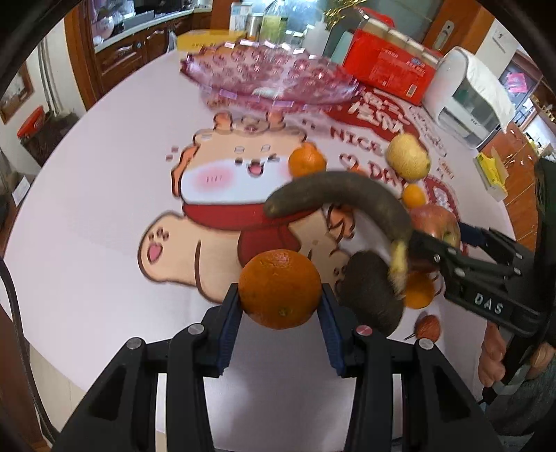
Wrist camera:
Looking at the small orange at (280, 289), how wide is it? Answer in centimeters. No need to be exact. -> roughly 4 cm
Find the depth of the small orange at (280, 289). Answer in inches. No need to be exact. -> roughly 4 in
